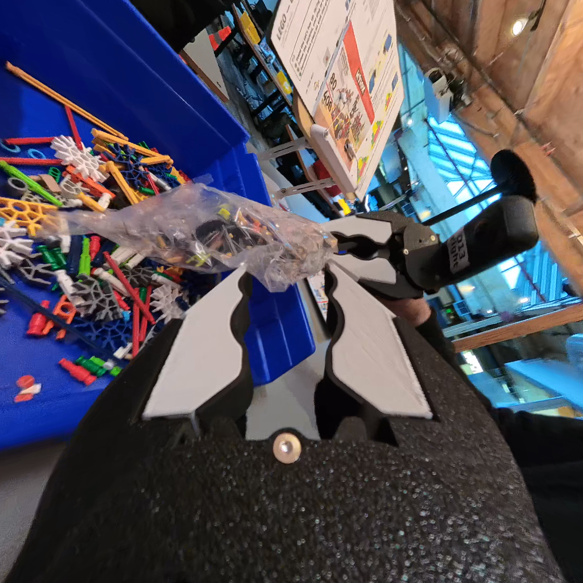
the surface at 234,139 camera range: 0.31 m
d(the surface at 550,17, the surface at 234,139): 4.48 m
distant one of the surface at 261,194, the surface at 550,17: the surface at 550,17
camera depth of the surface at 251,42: 3.21 m
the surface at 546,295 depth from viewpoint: 4.55 m
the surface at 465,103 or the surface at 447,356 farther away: the surface at 465,103
